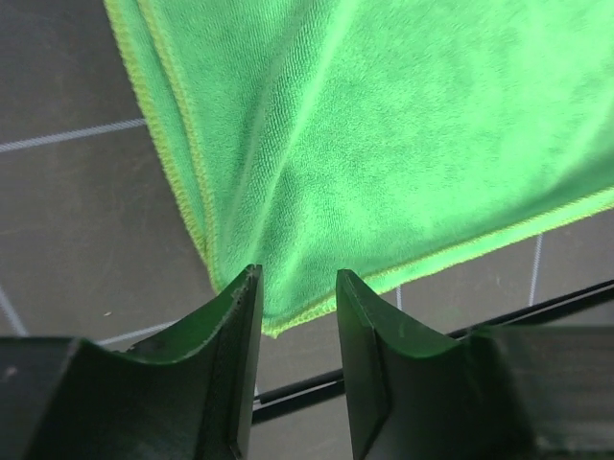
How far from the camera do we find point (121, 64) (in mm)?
158

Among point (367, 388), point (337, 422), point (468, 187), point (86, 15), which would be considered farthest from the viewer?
point (337, 422)

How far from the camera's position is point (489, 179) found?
0.749ft

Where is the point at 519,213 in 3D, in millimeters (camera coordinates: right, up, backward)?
(134, 12, -236)

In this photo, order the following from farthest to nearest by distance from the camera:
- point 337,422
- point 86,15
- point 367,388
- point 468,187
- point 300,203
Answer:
point 337,422, point 468,187, point 300,203, point 86,15, point 367,388

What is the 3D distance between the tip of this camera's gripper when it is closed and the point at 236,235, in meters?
0.053

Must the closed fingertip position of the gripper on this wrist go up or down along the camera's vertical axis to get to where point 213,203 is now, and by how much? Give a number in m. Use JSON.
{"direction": "up", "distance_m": 0.032}

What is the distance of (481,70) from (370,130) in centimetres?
6.9

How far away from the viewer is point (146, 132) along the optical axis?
0.171m

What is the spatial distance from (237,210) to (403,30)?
11.9cm

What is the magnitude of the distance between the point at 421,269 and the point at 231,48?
0.517 feet

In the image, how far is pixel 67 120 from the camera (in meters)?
0.161

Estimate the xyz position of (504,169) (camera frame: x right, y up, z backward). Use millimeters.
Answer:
(120, 38, -228)

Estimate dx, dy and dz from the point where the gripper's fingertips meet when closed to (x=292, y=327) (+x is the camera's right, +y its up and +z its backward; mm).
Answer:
(-7, -41, -86)

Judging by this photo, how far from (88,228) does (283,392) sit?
15.9 cm

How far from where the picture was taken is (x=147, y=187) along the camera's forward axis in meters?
0.180

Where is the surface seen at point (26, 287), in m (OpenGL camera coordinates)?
(-0.139, -0.027, -0.183)

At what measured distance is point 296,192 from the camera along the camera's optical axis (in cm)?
19.3

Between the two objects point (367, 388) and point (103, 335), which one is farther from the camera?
point (103, 335)

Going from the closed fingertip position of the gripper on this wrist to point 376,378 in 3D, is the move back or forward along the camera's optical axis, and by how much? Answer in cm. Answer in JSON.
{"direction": "back", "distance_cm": 7.4}

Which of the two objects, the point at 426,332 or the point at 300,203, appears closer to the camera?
the point at 426,332

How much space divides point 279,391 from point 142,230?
14.1cm

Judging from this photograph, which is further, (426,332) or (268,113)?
(268,113)

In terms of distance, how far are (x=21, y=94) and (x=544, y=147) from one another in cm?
27.4

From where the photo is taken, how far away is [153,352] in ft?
0.233

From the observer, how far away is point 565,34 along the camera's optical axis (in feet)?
0.672

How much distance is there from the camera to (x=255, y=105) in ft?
0.570
